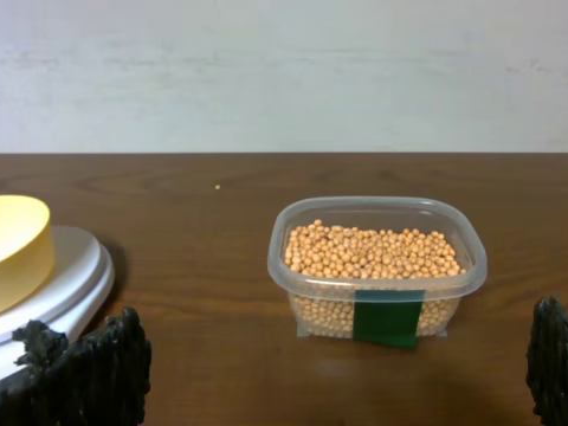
- Tell me how far the end effector's fingertips are from the pale yellow bowl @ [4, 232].
- 36cm
- How far forward along the approach axis does the white scale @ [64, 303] sit relative to the gripper's fingertips?
- 16cm
- Relative to my fingertips, how far to the side is the white scale?
- Left: 20cm
